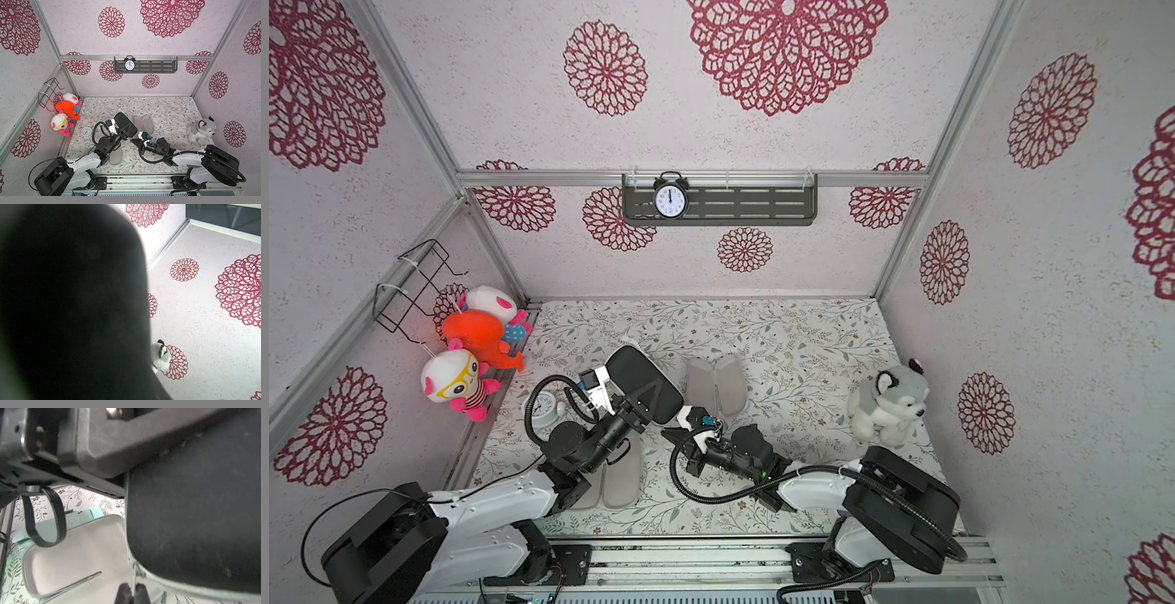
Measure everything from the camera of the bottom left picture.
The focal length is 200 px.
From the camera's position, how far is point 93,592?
29.7cm

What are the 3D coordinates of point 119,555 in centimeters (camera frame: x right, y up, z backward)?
(-1.8, -7.5, -33.9)

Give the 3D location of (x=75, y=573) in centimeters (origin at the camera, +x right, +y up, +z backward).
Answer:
(-8.4, -9.5, -31.7)

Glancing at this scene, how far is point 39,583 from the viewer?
0.32m

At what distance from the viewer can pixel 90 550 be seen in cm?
34.9

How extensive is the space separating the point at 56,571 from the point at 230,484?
1.041 ft

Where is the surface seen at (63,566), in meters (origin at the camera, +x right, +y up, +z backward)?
(-0.106, -0.088, -0.330)

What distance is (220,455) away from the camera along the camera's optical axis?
0.07m

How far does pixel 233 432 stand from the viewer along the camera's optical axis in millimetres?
67

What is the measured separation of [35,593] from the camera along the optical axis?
0.988ft

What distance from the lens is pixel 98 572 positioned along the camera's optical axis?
31.7cm

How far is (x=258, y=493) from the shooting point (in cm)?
6.0

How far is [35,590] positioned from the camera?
1.002ft
